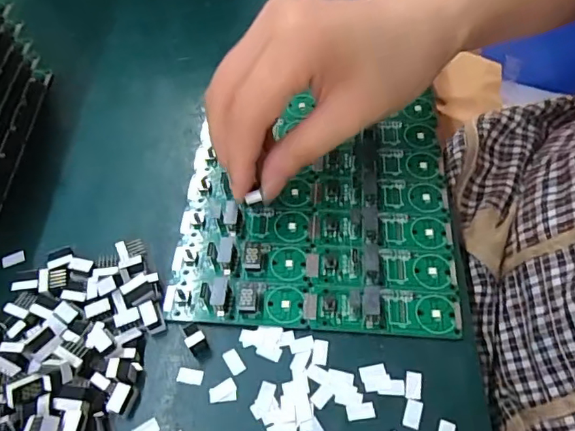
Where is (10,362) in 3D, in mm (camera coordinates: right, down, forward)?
(-117, 62, 210)

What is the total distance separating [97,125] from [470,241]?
25.2cm

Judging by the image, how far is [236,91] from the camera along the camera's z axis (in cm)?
21.4

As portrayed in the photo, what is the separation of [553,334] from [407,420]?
123 millimetres

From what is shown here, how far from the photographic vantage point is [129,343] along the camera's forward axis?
225 millimetres

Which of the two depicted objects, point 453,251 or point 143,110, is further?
point 143,110

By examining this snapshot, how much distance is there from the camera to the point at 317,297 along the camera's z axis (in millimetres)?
238

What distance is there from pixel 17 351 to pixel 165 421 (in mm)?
71

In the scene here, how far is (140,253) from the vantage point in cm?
25.2

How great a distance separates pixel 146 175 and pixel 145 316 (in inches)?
3.62

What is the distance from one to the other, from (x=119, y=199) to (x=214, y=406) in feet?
0.413

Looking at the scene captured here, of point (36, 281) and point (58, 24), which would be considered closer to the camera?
point (36, 281)

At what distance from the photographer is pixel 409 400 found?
21.4 centimetres

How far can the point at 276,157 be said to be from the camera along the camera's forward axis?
0.232m

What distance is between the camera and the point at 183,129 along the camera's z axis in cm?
30.7

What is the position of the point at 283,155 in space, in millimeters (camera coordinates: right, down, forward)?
(-2, -28, 233)

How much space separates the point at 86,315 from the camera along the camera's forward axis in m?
0.231

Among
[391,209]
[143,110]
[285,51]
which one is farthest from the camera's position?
[143,110]

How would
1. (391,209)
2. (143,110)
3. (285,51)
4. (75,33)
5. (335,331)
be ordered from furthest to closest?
1. (75,33)
2. (143,110)
3. (391,209)
4. (335,331)
5. (285,51)

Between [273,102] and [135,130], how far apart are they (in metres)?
0.131

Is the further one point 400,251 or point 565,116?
point 565,116

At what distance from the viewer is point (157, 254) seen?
0.254 meters

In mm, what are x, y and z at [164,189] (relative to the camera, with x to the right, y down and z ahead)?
(-68, -15, 280)
